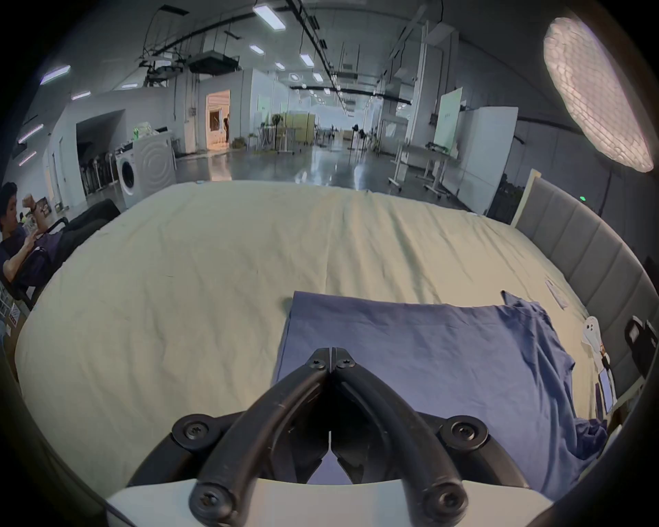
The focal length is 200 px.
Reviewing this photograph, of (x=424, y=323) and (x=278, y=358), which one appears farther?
(x=424, y=323)

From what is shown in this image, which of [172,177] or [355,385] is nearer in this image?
[355,385]

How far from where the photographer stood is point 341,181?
2857 millimetres

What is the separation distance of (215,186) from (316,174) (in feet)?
8.507

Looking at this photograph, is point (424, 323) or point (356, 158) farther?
point (356, 158)

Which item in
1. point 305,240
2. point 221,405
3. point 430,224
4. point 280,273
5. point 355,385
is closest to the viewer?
point 355,385

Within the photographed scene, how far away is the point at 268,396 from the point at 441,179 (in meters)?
4.615

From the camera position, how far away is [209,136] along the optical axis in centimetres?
505.7

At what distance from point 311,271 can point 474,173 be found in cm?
338.9

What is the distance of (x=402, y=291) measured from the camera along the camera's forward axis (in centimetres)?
32.9

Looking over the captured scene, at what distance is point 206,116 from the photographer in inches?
176.94

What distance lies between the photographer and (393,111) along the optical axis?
496.8 centimetres

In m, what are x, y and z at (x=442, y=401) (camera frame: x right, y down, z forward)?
(0.140, 0.171, 0.178)

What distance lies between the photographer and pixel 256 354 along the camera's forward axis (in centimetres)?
21.3

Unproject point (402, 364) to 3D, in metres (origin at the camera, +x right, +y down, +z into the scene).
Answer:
(0.093, 0.127, 0.218)

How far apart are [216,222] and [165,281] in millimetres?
233

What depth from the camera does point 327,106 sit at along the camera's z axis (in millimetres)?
5088

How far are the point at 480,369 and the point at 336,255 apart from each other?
0.332 metres

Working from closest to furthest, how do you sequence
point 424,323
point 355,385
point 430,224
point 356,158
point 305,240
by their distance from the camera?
point 355,385 < point 424,323 < point 305,240 < point 430,224 < point 356,158

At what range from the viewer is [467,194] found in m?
2.537

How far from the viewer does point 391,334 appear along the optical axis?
25.3 cm

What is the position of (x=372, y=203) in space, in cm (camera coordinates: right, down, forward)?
(15.6, -22.2, 67.7)

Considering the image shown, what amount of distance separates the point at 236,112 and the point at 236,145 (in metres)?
1.244
